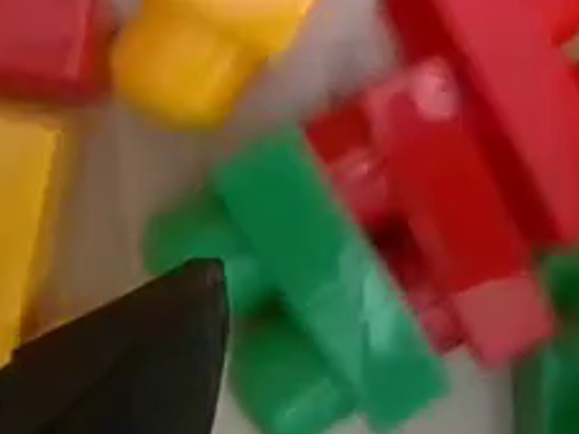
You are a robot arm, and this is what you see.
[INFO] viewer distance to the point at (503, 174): 18.3 centimetres.
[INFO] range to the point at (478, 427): 21.6 centimetres.
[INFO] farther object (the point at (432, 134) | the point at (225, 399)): The point at (225, 399).
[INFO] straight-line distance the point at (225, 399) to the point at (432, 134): 8.3 centimetres.
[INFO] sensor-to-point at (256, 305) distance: 18.9 centimetres.
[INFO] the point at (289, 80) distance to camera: 19.9 centimetres.
